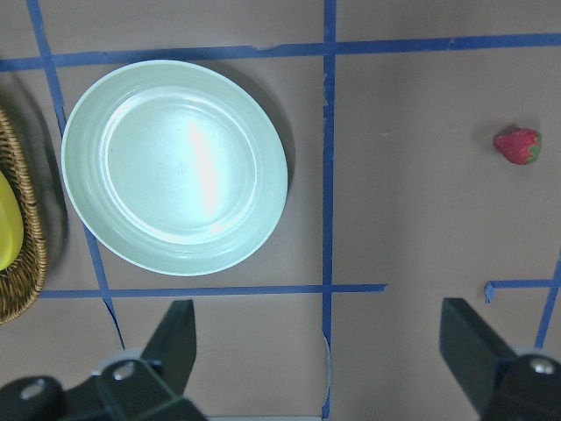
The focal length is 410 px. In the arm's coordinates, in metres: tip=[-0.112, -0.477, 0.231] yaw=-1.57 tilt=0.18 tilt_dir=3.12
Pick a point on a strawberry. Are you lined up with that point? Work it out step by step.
Strawberry: at (519, 145)
Where the gripper would land: (306, 154)
Offset right in the image ≈ 0.177 m
Offset up in the image ≈ 0.012 m
Image right, in the arm's axes = (cos(yaw), sin(yaw)) = (cos(-1.57), sin(-1.57)) = (0.001, -1.000)
Image up, in the arm's axes = (-sin(yaw), cos(yaw)) = (1.000, 0.001)
Move = offset right × image right + offset up × image up = 0.177 × (0.001, -1.000) + 0.012 × (1.000, 0.001) = (0.012, -0.177) m
New position = tip + move = (-0.112, -0.477) + (0.012, -0.177) = (-0.100, -0.654) m
Distance to move = √(0.012² + (-0.177)²) = 0.177 m
Lined up (within 0.02 m)? 0.177 ≥ 0.02, so no
